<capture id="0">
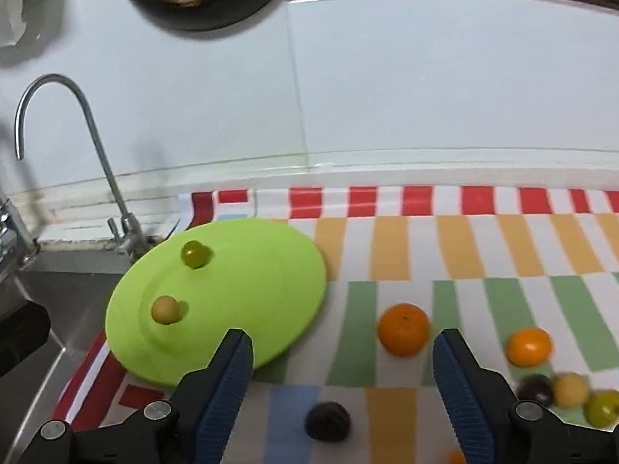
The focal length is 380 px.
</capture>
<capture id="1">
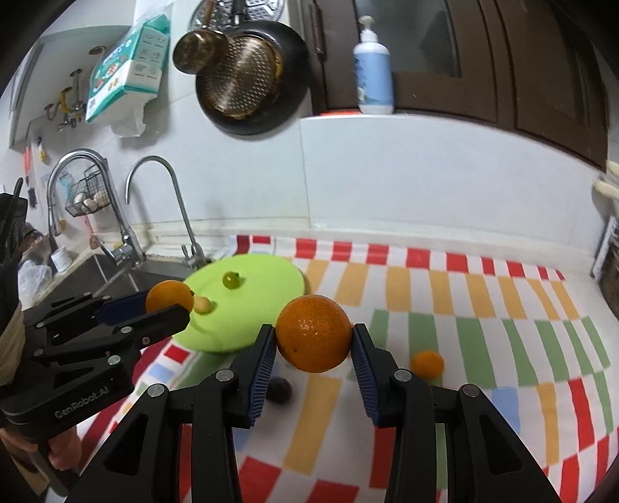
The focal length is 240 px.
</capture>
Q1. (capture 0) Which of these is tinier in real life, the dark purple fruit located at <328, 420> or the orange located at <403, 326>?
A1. The dark purple fruit

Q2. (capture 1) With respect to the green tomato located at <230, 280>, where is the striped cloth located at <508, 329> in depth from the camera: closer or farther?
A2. Closer

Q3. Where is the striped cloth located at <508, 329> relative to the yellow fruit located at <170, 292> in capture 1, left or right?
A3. Right

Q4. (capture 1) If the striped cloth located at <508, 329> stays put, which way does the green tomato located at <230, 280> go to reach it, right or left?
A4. Right

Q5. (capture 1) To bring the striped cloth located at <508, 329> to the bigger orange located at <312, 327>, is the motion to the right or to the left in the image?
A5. Left

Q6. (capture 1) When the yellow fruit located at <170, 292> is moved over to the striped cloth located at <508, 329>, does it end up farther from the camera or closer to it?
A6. Farther

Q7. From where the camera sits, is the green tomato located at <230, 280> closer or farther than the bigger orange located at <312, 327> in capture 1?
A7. Farther

